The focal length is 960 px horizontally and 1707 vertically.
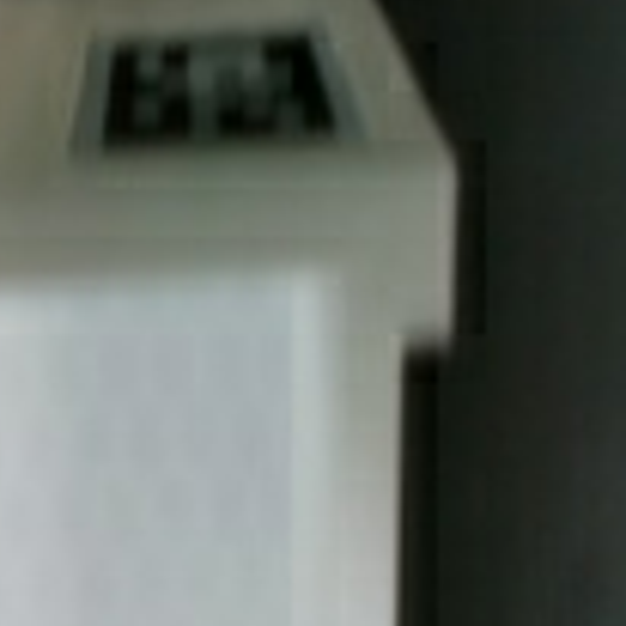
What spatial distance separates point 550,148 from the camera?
11.6cm

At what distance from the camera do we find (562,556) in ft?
0.420

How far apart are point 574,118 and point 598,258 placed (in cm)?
1.1

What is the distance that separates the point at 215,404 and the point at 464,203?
33mm

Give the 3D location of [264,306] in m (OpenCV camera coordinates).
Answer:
(-0.006, 0.000, 0.115)

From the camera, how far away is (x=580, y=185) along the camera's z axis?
0.387 feet

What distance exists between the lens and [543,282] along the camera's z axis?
120mm

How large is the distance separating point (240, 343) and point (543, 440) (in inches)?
1.52

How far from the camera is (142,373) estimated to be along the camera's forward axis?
115 mm

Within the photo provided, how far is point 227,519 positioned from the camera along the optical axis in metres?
0.121

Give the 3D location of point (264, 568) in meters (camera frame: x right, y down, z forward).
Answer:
(-0.006, 0.018, 0.123)

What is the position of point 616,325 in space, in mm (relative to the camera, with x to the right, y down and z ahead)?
(37, 1, 122)

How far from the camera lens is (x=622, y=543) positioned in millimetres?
129

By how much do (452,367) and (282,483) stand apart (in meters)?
0.022

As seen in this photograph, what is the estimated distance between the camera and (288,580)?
0.408 ft

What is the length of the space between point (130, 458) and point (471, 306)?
0.043 metres

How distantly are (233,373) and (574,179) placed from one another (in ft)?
0.139

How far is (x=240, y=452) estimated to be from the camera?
0.119 meters
